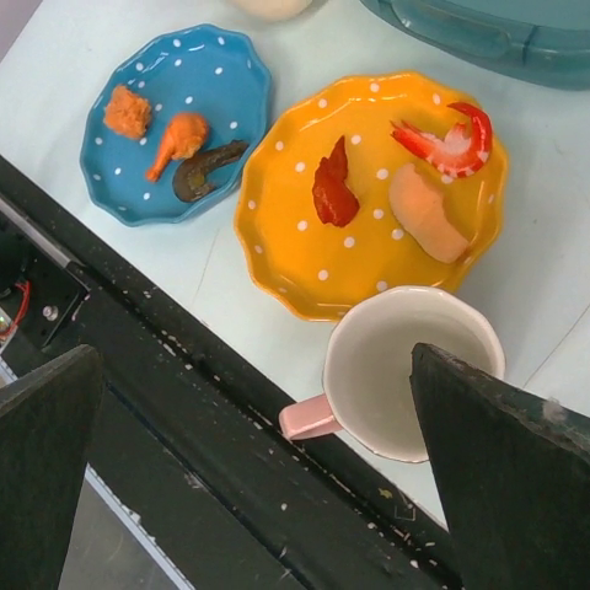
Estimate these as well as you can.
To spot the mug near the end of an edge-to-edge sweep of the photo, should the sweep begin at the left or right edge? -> left
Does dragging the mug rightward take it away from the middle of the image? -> yes
